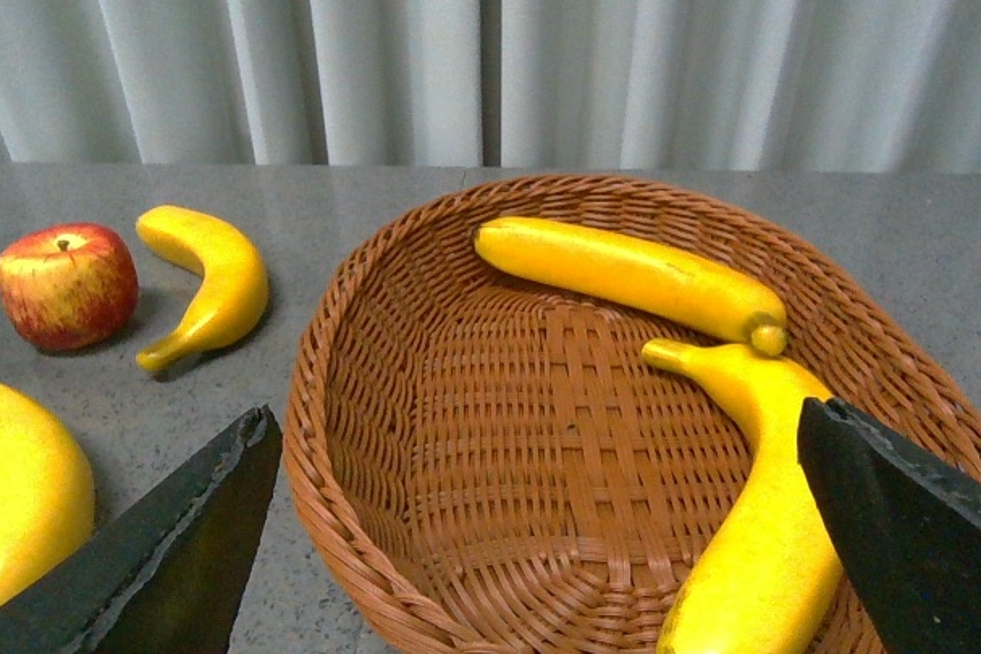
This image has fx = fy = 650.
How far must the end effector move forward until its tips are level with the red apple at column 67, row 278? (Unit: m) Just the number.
0.231
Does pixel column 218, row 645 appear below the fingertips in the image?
yes
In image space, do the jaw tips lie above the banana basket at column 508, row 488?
yes
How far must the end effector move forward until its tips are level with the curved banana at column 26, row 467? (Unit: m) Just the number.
0.105
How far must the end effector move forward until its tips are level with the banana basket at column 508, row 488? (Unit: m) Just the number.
0.117
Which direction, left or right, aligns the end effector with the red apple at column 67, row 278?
left
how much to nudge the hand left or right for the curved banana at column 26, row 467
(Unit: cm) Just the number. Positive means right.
-18.5
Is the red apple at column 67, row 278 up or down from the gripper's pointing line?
down
